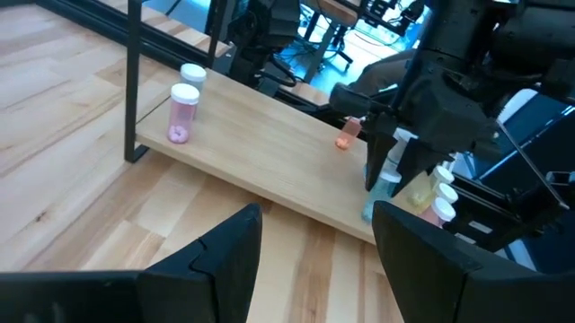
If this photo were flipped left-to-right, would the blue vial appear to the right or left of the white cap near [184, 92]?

left

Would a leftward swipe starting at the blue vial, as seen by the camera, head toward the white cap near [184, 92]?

yes

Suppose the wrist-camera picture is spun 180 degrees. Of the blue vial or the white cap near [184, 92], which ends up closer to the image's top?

the blue vial

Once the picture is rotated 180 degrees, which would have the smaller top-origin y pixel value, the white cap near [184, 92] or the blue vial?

the blue vial

